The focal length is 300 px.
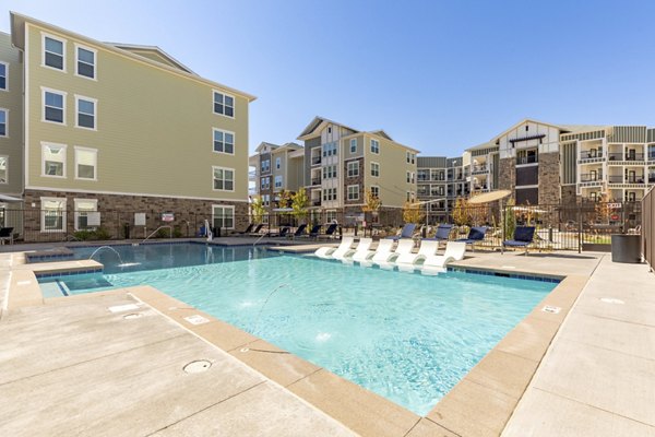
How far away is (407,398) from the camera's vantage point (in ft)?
10.2

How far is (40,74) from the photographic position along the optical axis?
655 inches

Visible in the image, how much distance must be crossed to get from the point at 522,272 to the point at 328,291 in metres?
5.16

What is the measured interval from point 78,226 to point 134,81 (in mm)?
10016

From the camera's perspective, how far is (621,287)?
570 cm

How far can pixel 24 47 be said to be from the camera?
17484 mm

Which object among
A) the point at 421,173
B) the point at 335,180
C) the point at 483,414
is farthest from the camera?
the point at 421,173

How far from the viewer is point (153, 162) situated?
20.9 metres

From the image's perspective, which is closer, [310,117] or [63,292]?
[63,292]

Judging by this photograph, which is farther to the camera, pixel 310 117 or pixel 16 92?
pixel 310 117

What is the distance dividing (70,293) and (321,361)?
6355 mm

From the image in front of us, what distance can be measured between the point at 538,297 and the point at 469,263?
9.55 feet

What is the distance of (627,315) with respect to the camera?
4109mm

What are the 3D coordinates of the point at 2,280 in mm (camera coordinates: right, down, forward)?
(-6923, 1315, 6496)

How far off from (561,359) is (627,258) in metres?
8.92

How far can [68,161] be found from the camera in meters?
17.6

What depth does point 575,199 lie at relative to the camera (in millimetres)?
32125

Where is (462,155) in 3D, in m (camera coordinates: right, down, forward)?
(23.52, -10.95, 53.16)

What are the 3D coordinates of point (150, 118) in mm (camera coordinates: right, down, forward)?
(-12160, -6847, 20891)

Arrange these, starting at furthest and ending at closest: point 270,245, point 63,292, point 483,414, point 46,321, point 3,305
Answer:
1. point 270,245
2. point 63,292
3. point 3,305
4. point 46,321
5. point 483,414

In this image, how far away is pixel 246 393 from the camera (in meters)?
2.28

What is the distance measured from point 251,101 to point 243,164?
17.9 ft
